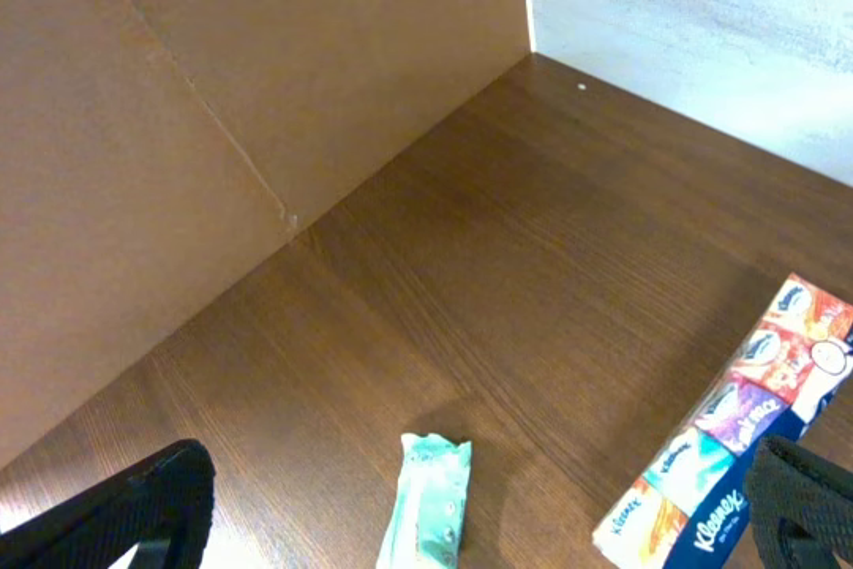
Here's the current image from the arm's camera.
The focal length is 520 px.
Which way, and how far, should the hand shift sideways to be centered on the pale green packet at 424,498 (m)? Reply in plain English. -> Looks like 0.06 metres left.
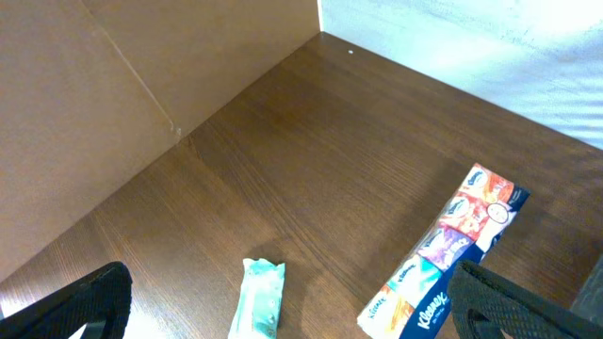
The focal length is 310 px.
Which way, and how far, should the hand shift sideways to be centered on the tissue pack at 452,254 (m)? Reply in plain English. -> Looks like 0.18 metres right.
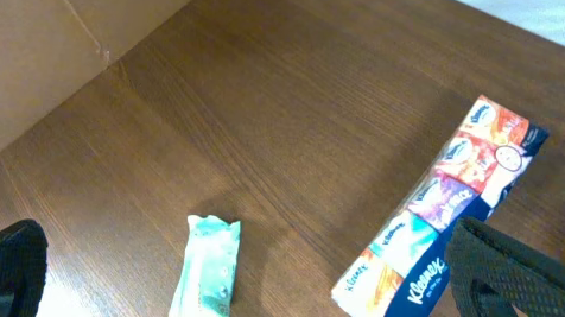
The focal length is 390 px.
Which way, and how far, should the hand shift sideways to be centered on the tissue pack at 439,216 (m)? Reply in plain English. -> Looks like 0.16 metres right.
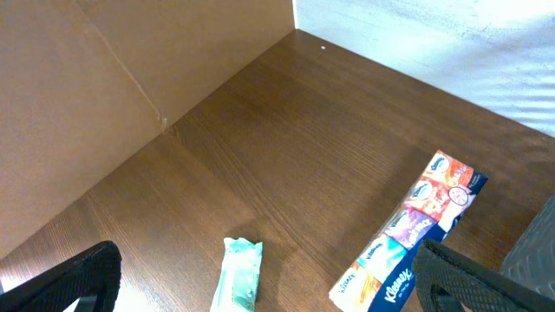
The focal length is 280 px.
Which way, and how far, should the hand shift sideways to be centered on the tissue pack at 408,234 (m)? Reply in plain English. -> Looks like 0.17 metres right.
